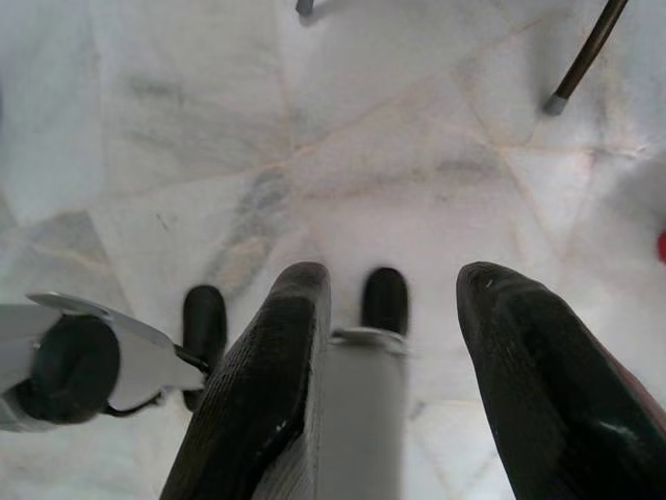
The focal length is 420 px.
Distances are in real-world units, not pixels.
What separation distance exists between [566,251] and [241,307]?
0.505 meters

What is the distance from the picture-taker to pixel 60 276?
28.21 inches

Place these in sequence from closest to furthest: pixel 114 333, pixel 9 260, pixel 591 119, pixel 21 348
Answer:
pixel 21 348
pixel 114 333
pixel 591 119
pixel 9 260

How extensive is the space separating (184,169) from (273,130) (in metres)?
0.159

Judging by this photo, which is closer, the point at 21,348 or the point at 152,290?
the point at 21,348

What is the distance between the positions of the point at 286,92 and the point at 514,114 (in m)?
0.349

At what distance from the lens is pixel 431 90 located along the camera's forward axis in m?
0.634

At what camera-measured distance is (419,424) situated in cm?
64.2

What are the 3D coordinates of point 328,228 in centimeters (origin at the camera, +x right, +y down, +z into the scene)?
(-0.7, -2.6, 65.8)

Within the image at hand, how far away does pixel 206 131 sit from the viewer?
679mm

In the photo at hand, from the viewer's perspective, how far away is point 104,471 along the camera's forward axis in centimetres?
71.7

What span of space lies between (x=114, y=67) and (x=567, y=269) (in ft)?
2.596

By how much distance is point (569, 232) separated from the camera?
61.7 centimetres

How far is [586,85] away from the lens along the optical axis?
608 millimetres

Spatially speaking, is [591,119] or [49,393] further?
[591,119]

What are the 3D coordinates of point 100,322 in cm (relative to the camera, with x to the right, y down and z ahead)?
(-19.9, 6.6, 35.8)

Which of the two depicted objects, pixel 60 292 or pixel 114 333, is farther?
pixel 60 292

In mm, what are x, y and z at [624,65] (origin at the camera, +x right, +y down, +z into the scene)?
(422, -260, 601)

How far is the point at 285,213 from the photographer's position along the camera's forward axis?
0.665 meters

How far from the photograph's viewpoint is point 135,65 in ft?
2.276

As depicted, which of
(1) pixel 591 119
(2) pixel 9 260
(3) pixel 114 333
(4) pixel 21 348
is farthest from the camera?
(2) pixel 9 260

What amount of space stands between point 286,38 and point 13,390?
582mm

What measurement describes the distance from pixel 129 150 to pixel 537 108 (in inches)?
25.51
